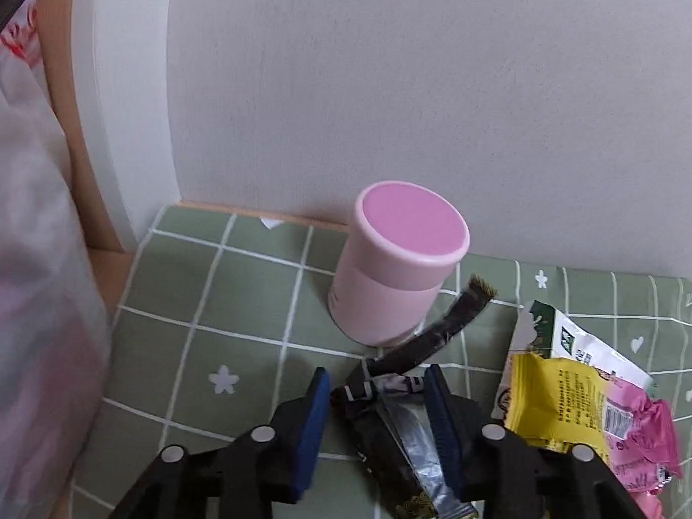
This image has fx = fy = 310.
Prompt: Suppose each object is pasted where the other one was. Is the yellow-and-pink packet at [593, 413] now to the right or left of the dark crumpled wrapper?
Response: left

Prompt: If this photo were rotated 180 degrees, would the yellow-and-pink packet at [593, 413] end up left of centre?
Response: yes

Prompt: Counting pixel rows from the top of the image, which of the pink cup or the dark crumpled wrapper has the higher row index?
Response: the dark crumpled wrapper

